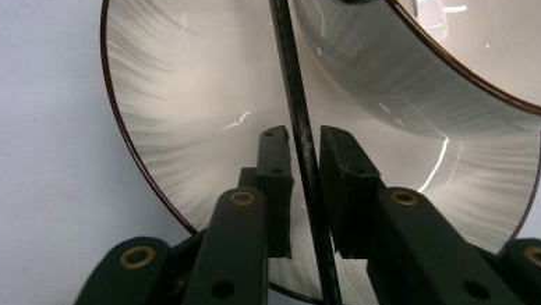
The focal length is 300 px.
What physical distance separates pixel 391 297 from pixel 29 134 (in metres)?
0.122

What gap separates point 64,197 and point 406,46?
0.114 m

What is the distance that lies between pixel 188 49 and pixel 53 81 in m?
0.050

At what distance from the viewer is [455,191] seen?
0.133 meters

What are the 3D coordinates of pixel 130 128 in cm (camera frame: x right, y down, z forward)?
(-4.0, -0.7, 8.6)

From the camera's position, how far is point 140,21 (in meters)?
0.102

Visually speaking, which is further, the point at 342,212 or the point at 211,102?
the point at 211,102

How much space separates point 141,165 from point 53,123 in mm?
51

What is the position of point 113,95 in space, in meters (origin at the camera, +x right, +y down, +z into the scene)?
(-0.044, -0.016, 0.085)

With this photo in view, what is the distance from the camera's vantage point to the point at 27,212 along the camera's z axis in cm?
10.0

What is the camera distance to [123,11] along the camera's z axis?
9.5 centimetres

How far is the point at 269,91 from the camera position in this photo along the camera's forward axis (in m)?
0.128

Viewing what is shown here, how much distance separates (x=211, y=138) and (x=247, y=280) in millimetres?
71

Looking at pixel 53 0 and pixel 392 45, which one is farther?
pixel 53 0

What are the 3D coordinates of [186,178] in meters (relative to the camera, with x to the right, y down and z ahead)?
(-0.027, 0.009, 0.098)

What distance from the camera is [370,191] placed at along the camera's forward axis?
75mm

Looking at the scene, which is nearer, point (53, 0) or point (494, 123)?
point (494, 123)

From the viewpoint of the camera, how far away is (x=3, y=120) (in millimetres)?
103

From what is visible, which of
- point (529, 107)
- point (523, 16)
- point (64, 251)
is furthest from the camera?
point (523, 16)

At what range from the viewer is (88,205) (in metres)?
0.105

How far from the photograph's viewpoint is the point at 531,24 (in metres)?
0.117

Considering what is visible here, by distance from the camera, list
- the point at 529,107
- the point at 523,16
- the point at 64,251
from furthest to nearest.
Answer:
the point at 523,16 > the point at 64,251 > the point at 529,107

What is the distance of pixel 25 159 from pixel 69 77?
33 millimetres
